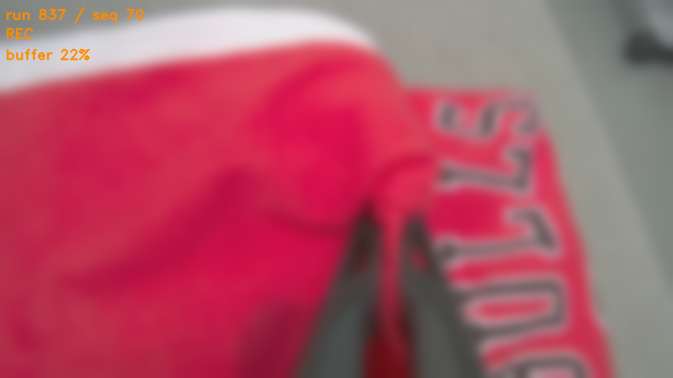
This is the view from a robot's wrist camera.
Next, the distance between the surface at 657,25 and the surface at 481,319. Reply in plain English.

It comes to 83.6 cm.

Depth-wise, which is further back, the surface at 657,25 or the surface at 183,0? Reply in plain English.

The surface at 657,25 is farther.

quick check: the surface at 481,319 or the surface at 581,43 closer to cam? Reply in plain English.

The surface at 481,319, I think.

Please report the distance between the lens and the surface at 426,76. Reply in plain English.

Maybe 21.8 cm.

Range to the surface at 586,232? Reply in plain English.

Roughly 18.3 cm from the viewpoint.

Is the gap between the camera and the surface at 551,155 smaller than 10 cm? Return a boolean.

False

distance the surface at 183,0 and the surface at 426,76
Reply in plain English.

It comes to 14.7 cm.

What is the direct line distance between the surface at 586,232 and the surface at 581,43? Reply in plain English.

That's roughly 68.2 cm.

